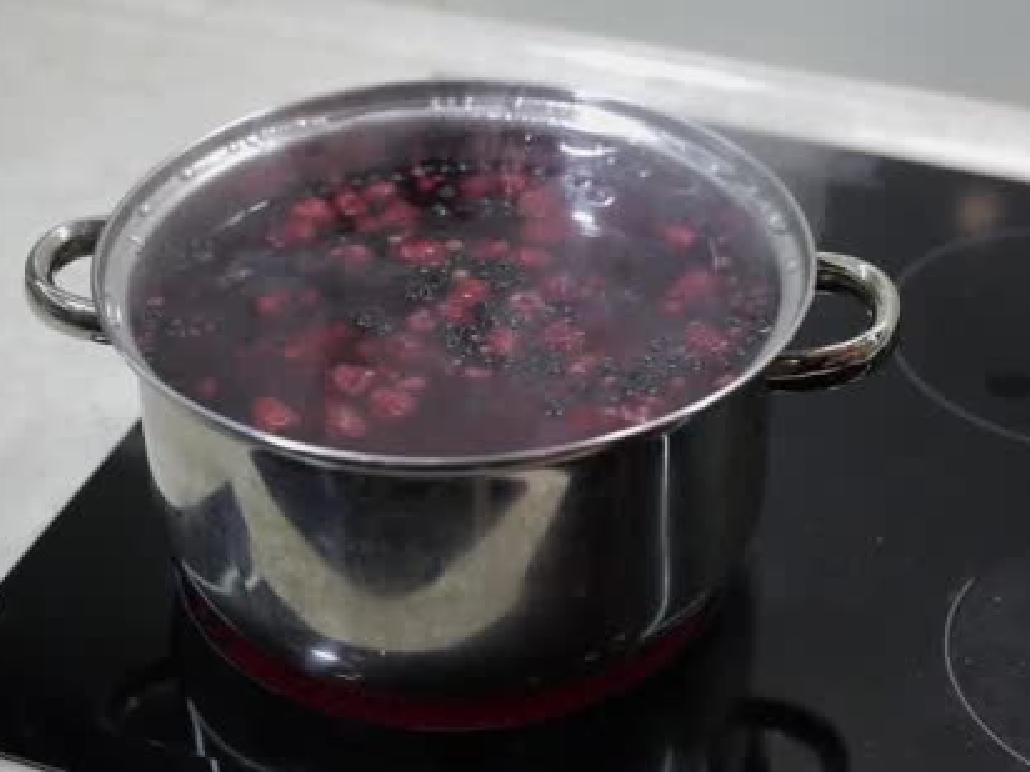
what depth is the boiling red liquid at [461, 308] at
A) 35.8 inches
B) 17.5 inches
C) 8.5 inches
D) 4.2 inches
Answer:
A)
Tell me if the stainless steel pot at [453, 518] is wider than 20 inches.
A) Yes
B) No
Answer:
B)
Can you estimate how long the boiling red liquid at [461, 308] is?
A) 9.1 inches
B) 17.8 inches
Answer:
A)
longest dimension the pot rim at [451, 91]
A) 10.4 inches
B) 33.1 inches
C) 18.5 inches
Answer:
A)
